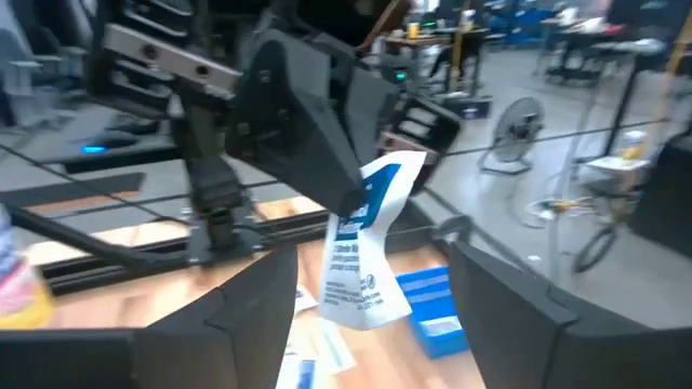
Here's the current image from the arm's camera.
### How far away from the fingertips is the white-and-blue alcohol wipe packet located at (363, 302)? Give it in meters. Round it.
0.02 meters

